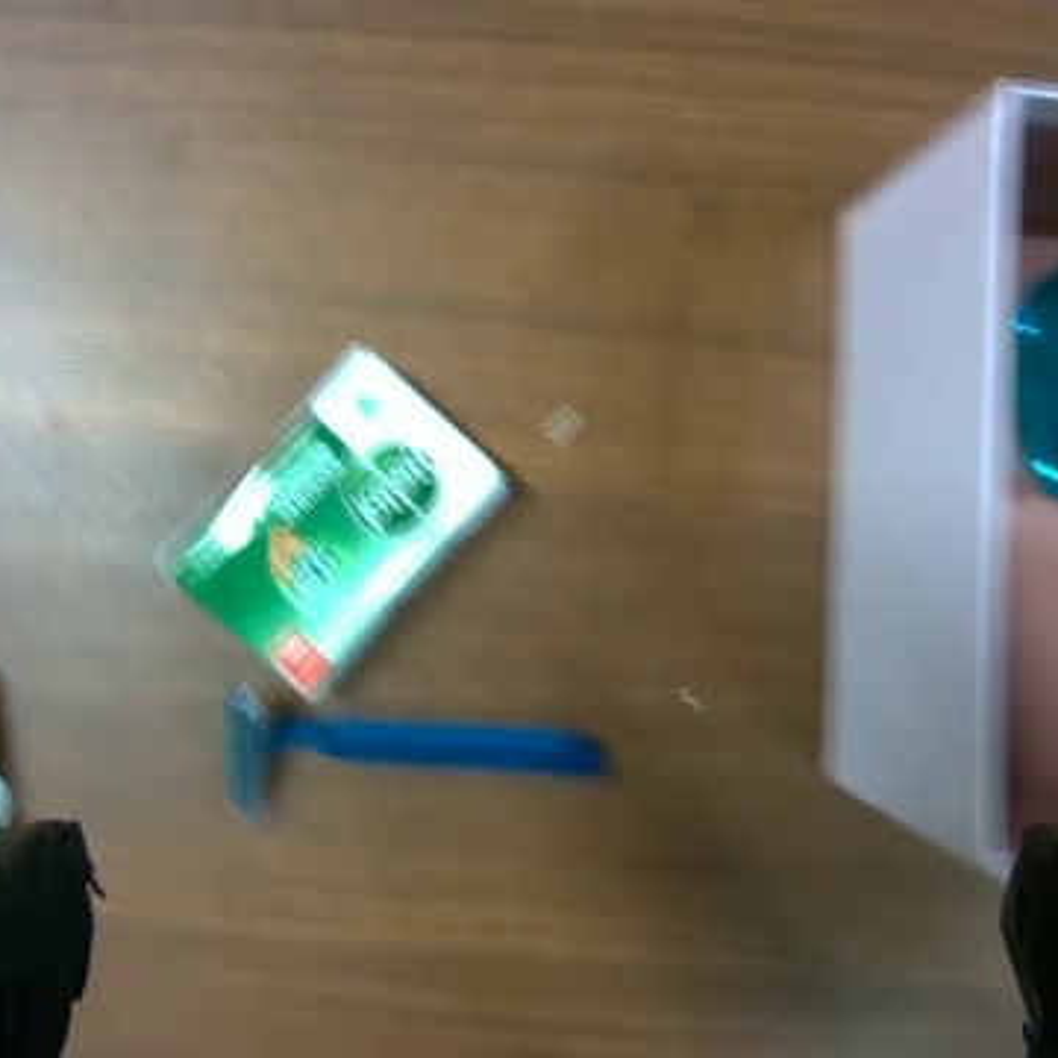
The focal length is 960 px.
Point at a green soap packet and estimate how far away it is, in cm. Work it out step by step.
Pixel: (321, 539)
Endpoints: (231, 631), (437, 410)
Size in the image = √((437 − 231)² + (631 − 410)²) = 302 px
Actual size ≈ 8.6 cm
Depth = focal length × actual size ÷ size in the image = 960 × 8.6 ÷ 302 = 27.3 cm
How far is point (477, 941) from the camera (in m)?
0.300
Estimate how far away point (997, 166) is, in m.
0.229
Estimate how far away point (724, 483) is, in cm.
31.3
